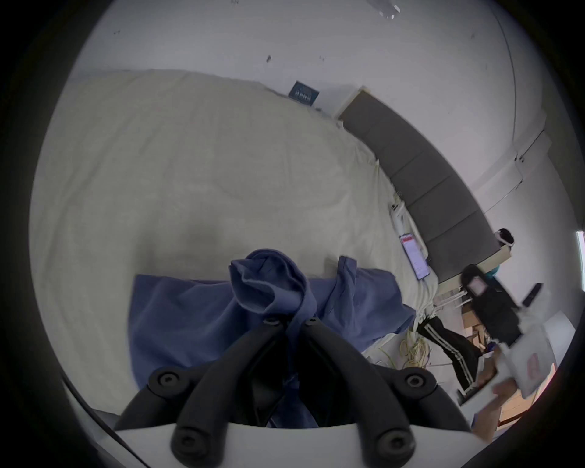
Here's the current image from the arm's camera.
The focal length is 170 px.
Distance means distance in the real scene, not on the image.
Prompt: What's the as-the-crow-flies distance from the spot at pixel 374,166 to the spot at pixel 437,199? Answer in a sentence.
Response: The estimated distance from the spot at pixel 437,199 to the spot at pixel 374,166 is 31.4 cm.

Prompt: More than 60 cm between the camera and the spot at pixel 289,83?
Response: yes

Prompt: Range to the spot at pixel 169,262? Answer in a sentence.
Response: In camera coordinates, the spot at pixel 169,262 has a depth of 16.6 cm.

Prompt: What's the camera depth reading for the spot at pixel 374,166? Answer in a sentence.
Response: Measured from the camera, the spot at pixel 374,166 is 67.9 cm away.

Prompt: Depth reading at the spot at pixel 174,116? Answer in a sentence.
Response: The distance between the lens and the spot at pixel 174,116 is 26.9 cm.

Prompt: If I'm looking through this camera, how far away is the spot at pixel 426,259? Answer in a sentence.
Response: The camera sees the spot at pixel 426,259 at a depth of 50.0 cm.

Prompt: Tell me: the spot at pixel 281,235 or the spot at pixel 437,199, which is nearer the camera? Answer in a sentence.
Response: The spot at pixel 281,235 and the spot at pixel 437,199 differ in depth, and the closer of them is the spot at pixel 281,235.

